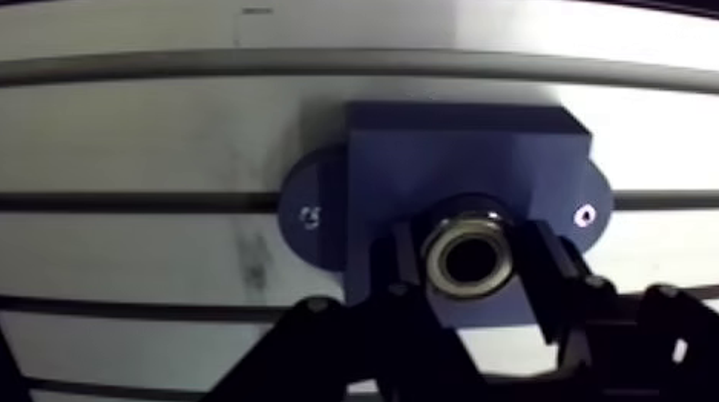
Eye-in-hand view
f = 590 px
Depth of the bearing @ (469, 253) from the viewer? Reply in plain English.

I'd say 180 mm.

point (663, 181) or the blue housing @ (472, 154) nearer to camera
Reply in plain English.

the blue housing @ (472, 154)

The blue housing @ (472, 154) is how far from point (137, 72)? Reply in plain English.

~112 mm

